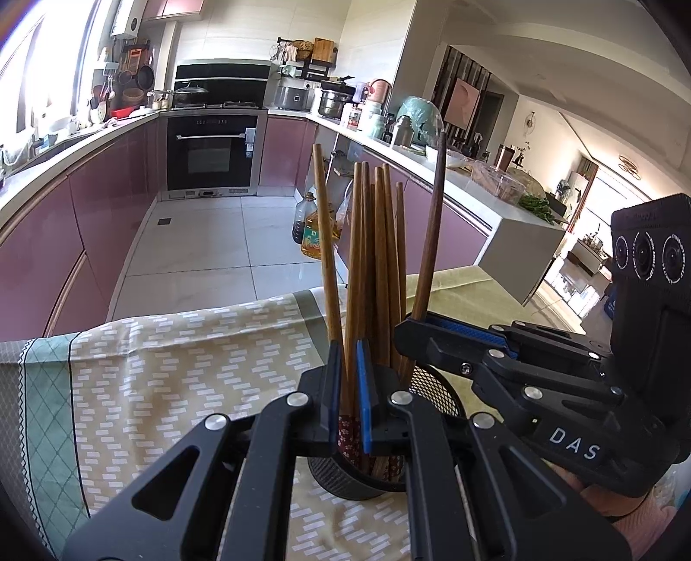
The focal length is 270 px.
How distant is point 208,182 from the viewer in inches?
77.01

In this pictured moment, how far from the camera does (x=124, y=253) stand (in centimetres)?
110.7

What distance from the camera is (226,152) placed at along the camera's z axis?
1.855 m

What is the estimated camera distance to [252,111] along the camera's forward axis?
1.714 metres

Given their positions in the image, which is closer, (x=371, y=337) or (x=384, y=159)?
(x=371, y=337)

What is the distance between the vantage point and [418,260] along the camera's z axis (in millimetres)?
925

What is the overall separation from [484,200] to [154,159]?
2.226m

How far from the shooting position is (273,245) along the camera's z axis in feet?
5.585

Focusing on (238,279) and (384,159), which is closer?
(384,159)

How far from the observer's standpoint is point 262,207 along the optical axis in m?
2.076

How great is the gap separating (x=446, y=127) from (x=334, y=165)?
248.5 centimetres

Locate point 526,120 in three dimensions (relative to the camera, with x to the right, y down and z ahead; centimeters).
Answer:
(316.1, -280.0, 326.7)

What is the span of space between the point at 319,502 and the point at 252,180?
236.5cm

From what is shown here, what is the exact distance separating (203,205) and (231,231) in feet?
1.668

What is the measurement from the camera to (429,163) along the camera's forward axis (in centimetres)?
93.4

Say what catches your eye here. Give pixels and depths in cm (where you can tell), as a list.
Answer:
- black mesh holder [436, 395]
- patterned tablecloth [173, 380]: 19.1 cm

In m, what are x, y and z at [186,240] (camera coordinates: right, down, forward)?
(-1.067, -0.256, 1.526)
